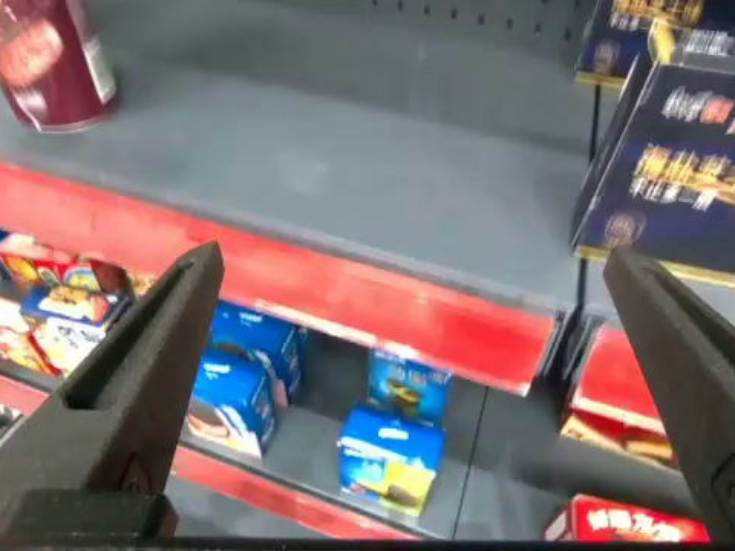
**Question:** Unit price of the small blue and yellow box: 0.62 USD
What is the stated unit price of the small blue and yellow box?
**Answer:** 0.62 USD

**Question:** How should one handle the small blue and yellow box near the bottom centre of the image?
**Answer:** It should be gripped gently by its opposite sides so that the packaging is not crushed.

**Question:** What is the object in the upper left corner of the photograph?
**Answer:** It is a dark red can.

**Question:** How far is the dark blue box located at <723, 169> to point <545, 29>? A rough figure will do. Tell me briefly.
**Answer:** Somewhere around 26 centimetres.

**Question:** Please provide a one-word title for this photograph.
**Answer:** Shelves

**Question:** How far from the camera would you say the standing can located at <48, 61> is? A rough figure will do. Tell me briefly.
**Answer:** Estimated at 30 centimetres.

